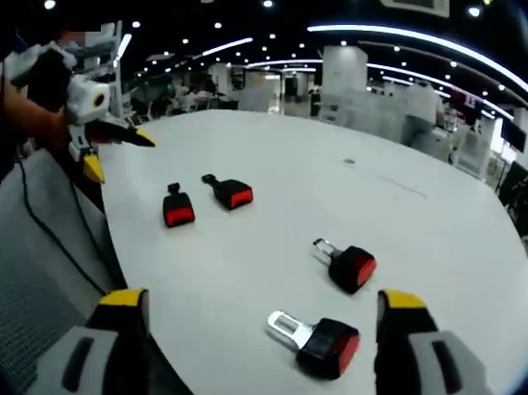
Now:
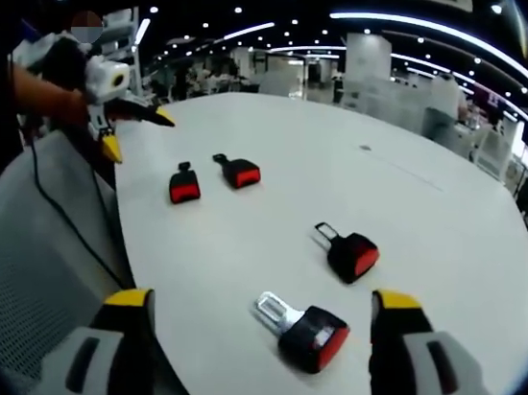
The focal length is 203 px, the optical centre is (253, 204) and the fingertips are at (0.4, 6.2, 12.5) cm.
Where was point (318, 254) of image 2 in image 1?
[319, 269]
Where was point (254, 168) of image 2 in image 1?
[247, 188]
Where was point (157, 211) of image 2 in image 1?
[154, 236]
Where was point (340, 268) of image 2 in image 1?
[341, 281]
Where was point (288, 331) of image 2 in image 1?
[306, 344]
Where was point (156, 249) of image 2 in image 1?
[156, 276]
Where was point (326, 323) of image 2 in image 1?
[340, 332]
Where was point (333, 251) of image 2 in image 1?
[333, 265]
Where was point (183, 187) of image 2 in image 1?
[177, 210]
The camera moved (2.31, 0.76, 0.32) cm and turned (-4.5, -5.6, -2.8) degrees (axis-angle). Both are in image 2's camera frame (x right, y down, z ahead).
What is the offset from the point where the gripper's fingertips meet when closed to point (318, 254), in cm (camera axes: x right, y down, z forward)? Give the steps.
Match in image 1: (319, 269)
Lens distortion: too large to triangulate
Depth by eye ≈ 22.7 cm
Right of the camera ≈ 7.6 cm
Down from the camera ≈ 5.9 cm
Offset = (right, down, depth) - fingertips = (7.6, 5.9, 22.7) - (0.4, 6.2, 12.5) = (7.2, -0.3, 10.2) cm
Between the fingers? no
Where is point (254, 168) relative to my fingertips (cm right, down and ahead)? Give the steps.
Match in image 1: (247, 188)
Lens distortion: small
Corrected for the turn = (247, 188) rotated by (4.5, 5.6, 2.8) degrees = (268, 172)
Disparity in x = 268 - 254 = 14 px
Pixels from centre = 268 - 253 = 15 px
Depth = (focal length * move right - pixels from centre * move ahead) / disparity = (203 * 2.31 - 15 * 0.32) / 14 = (468.93 - 4.8) / 14 = 464.13 / 14 = 33.2 cm
Right of the camera = (x - centre x) * depth / focal length = (254 - 253) * 33.2 / 203 = 0.2 cm
Down from the camera = (y - centre y) * depth / focal length = (168 - 204) * 33.2 / 203 = -5.9 cm
Offset = (right, down, depth) - fingertips = (0.2, -5.9, 33.2) - (0.4, 6.2, 12.5) = (-0.2, -12.1, 20.7) cm
Between the fingers? no
